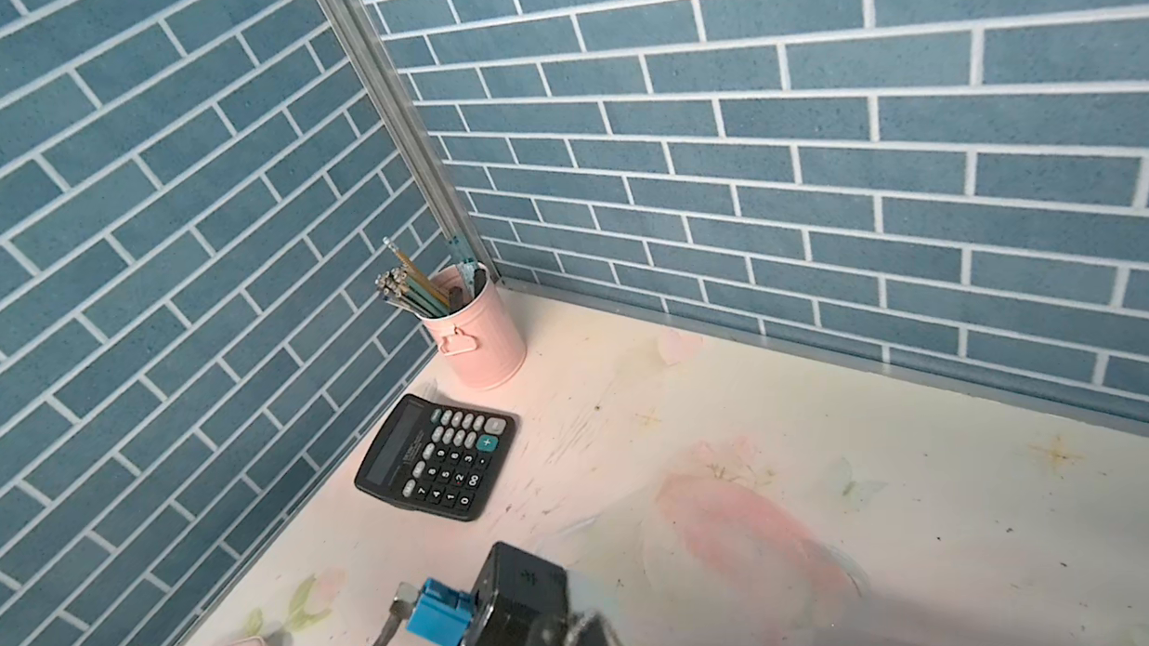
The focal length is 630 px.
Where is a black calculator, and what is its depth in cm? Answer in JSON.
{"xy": [436, 456], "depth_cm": 67.5}
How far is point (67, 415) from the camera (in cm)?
59.4
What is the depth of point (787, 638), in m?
0.460
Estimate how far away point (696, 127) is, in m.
0.563
